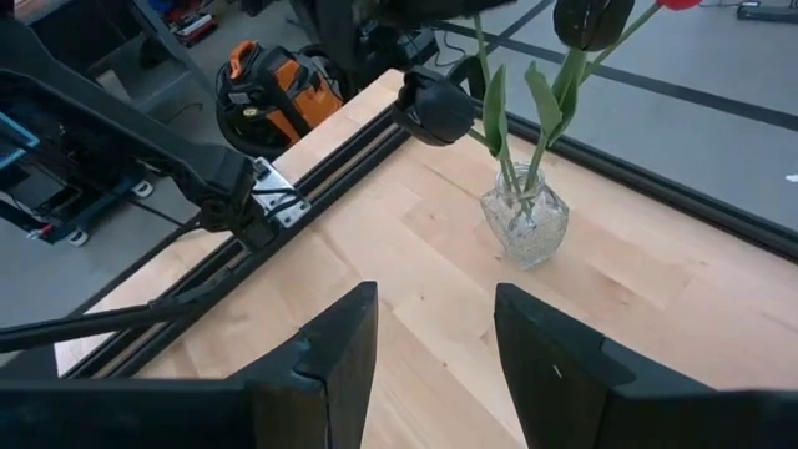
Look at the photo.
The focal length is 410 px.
(1) Estimate how much forward motion is left before the fingertips draw even with the leaf at <494, 114>. Answer in mm. Digits only.
Solution: 150
(2) Horizontal and vertical move so the jaws point at the leaf at <494, 114> (mm)? Digits only. Use signs: + is right and down.
Solution: [44, -35]
